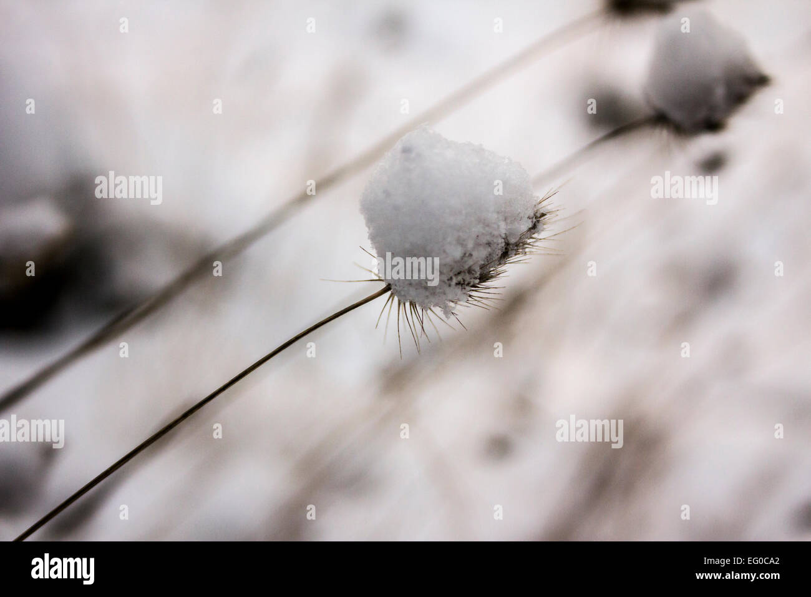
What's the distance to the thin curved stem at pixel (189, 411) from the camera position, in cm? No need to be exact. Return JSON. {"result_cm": 7}
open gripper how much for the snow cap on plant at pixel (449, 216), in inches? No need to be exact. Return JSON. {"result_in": 1}
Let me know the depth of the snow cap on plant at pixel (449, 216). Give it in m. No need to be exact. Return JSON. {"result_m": 0.07}
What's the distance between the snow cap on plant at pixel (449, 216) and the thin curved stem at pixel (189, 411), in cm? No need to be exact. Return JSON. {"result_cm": 5}
